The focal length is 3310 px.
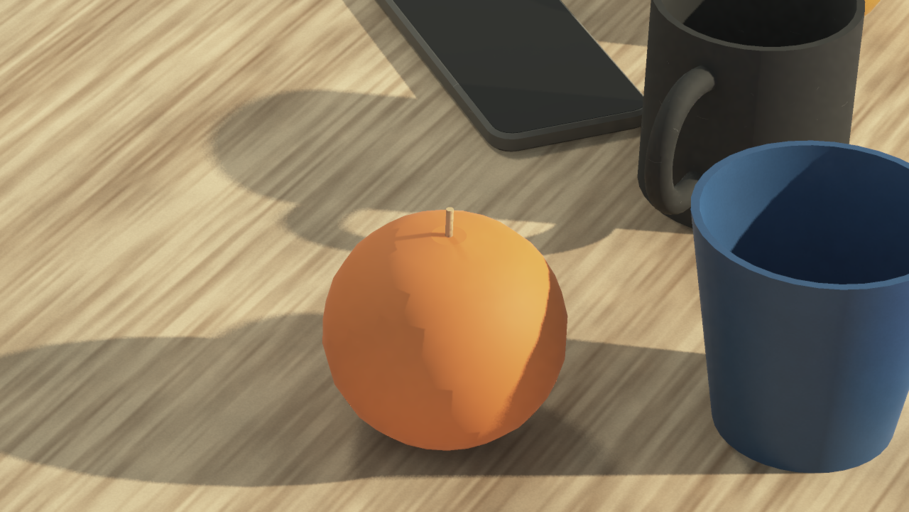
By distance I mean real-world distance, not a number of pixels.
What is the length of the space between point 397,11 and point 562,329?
285 mm

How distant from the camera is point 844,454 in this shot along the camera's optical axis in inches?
43.42

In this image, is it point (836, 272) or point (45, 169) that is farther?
point (45, 169)

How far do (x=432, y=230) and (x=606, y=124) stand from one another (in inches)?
8.21

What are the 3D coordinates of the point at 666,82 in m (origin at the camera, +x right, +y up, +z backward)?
(0.077, 0.063, -1.208)

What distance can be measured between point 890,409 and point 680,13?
211 mm

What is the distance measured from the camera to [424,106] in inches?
50.97

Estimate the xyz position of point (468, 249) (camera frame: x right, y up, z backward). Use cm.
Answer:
(0.5, 0.2, -107.7)

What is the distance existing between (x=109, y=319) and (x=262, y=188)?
102 mm

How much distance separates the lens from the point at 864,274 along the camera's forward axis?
113.4 centimetres

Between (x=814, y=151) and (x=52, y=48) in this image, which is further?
(x=52, y=48)

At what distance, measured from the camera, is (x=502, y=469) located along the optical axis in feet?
3.618

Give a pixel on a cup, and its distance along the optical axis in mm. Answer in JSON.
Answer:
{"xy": [798, 338], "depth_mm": 1066}

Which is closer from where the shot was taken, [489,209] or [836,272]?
[836,272]

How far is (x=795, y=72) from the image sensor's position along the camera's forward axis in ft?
3.893

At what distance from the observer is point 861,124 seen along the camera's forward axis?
4.246 feet

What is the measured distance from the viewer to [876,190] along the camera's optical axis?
1.121m

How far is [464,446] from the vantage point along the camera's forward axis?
1.094m
